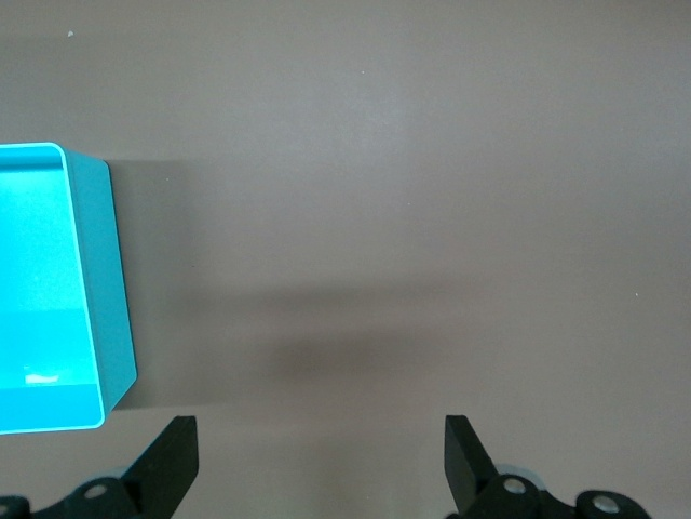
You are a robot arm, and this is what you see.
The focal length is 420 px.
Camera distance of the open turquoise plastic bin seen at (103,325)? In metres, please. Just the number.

0.488

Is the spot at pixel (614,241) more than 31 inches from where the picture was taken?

no

